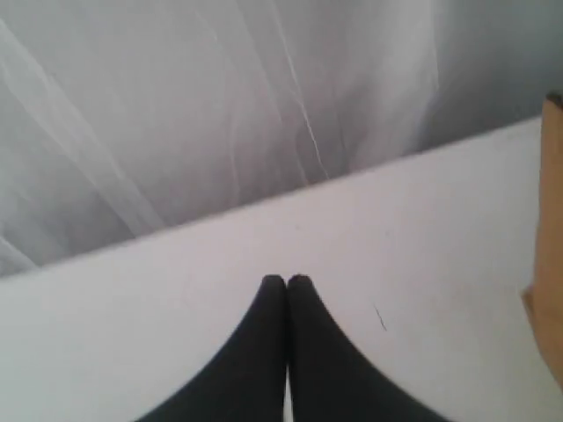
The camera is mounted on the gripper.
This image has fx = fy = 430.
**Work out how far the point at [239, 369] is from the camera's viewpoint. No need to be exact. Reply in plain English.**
3 inches, roughly.

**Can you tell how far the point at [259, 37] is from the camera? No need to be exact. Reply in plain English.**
I'd say 23 inches.

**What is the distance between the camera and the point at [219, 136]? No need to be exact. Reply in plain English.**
26 inches.

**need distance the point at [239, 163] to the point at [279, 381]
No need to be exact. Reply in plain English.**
That's roughly 25 inches.

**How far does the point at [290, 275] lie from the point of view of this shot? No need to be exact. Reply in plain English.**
Estimated at 23 inches.

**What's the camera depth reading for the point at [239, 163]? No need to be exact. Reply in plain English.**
Looks like 27 inches.

